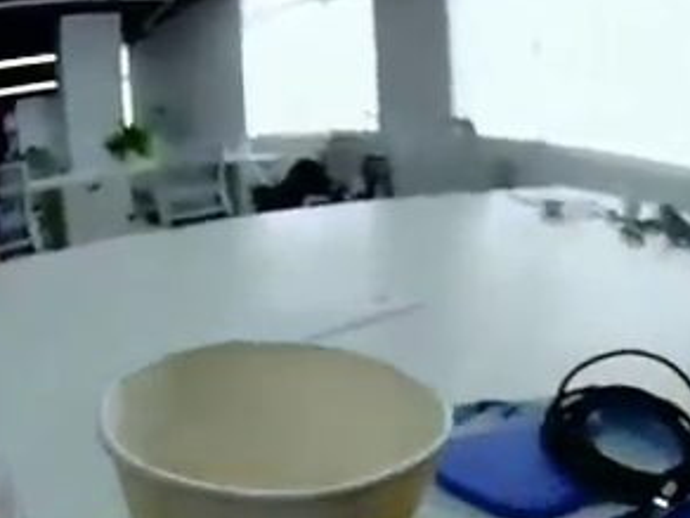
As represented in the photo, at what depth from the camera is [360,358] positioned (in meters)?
0.120

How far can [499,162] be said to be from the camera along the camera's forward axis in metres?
2.647

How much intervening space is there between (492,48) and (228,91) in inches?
109.09

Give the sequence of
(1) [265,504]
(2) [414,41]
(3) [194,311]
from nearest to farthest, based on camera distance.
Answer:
(1) [265,504] → (3) [194,311] → (2) [414,41]

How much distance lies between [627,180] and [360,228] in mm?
1836

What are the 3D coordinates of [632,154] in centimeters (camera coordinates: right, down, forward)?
(137.6, -52.6, 207.8)

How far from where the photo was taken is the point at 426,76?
9.560 ft

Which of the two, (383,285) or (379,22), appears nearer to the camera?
(383,285)

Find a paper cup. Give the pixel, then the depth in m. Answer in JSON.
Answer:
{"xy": [272, 514], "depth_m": 0.067}

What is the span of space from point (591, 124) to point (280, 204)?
1.689 meters

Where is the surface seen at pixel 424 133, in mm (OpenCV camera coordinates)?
(264, -407, 1589)

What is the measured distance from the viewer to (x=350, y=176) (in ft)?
9.465

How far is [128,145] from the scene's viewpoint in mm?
3240

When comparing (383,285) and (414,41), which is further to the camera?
(414,41)

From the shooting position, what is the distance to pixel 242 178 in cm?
309.1

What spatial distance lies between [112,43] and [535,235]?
5342 millimetres

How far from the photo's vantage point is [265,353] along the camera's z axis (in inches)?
4.83

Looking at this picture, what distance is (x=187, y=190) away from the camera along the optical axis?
10.233 feet
